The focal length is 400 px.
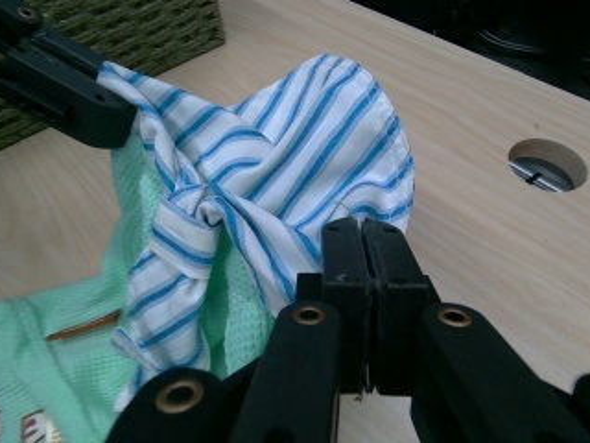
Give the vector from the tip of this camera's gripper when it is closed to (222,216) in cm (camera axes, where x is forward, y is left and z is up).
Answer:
(0.4, 3.6, 1.0)

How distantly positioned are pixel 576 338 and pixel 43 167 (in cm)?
34.4

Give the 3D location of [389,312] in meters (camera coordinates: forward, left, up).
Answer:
(0.075, -0.018, -0.017)

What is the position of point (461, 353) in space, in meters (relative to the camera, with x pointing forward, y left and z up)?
(0.060, -0.026, -0.020)

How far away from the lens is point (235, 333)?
0.439ft

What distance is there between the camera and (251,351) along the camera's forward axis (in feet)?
0.426

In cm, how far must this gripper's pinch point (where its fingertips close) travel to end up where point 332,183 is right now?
4.0

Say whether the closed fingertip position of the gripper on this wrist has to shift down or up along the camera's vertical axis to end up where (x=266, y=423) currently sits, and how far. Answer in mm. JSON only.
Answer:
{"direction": "down", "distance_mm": 16}

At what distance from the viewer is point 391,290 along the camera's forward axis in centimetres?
7.4

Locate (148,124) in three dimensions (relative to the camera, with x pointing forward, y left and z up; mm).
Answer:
(132, 47, 31)

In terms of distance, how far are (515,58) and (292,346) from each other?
1627 mm

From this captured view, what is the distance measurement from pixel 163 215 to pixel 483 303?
6.55 inches

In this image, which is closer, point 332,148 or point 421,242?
point 332,148

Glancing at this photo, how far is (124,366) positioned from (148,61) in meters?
0.249

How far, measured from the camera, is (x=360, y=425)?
0.175 m

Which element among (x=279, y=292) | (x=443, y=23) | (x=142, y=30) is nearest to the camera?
(x=279, y=292)

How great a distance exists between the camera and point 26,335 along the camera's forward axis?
0.216 metres

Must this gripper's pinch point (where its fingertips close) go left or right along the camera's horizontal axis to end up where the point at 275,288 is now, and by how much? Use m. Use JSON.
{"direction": "left", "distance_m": 0.021}

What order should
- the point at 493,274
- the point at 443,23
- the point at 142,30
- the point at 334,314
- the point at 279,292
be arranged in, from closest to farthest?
the point at 334,314 < the point at 279,292 < the point at 493,274 < the point at 142,30 < the point at 443,23

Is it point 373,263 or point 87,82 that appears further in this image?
point 87,82

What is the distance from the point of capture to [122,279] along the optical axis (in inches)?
8.88

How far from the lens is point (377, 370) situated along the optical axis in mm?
78

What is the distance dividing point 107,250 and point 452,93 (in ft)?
0.863

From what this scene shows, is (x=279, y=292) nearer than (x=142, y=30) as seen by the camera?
Yes

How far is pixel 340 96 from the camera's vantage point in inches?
5.93

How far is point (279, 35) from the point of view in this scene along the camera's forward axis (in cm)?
36.7

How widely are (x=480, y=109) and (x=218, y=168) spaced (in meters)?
0.223
